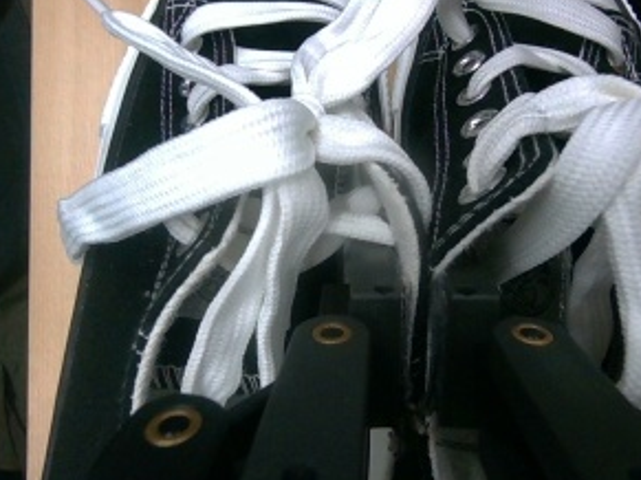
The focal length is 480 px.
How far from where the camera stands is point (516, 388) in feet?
0.20

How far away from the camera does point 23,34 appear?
36.7 cm

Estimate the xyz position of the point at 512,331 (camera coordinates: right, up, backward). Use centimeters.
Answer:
(2.9, -1.4, -7.1)

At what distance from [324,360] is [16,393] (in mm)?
327

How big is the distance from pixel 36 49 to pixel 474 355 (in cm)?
34.5

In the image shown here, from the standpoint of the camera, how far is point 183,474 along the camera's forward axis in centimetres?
5.2

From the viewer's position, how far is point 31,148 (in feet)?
0.98

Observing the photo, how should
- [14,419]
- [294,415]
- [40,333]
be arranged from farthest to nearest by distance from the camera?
[14,419]
[40,333]
[294,415]

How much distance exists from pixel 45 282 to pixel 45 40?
0.16 meters

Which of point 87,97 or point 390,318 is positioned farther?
point 87,97

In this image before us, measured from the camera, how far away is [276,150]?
79 mm

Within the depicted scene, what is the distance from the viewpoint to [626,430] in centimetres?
5.1

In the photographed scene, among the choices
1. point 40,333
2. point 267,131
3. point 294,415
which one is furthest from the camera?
point 40,333

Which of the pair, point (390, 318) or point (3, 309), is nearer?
point (390, 318)

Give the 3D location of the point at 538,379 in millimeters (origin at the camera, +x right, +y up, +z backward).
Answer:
(28, -18, -60)

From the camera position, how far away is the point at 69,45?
0.32 meters

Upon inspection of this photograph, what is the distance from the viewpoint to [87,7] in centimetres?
32.4

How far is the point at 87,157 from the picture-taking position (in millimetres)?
297

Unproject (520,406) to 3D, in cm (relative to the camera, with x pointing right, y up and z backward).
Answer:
(2.6, -2.1, -5.9)

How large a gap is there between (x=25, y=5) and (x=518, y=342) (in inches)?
17.33

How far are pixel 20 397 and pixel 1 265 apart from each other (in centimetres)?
8.6

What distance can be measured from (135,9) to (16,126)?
115mm
